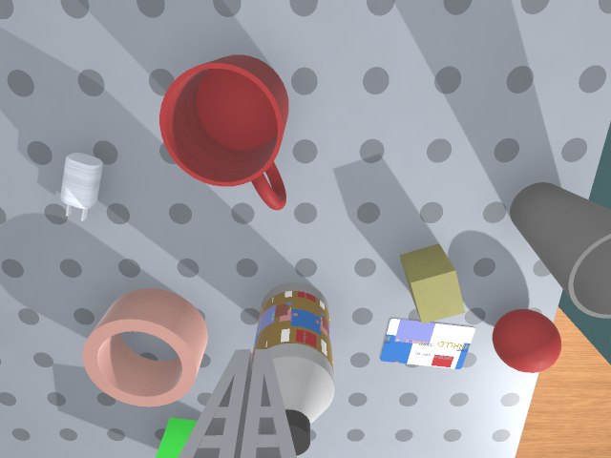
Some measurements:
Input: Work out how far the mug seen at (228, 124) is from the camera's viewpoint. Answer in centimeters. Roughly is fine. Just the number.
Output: 34
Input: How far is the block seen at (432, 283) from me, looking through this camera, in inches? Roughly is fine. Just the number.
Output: 14
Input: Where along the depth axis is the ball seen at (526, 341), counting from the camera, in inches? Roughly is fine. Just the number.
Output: 15
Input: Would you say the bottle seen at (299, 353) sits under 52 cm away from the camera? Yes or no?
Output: Yes.
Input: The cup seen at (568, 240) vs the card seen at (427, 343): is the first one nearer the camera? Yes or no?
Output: Yes.
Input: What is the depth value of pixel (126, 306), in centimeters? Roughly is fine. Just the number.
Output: 39
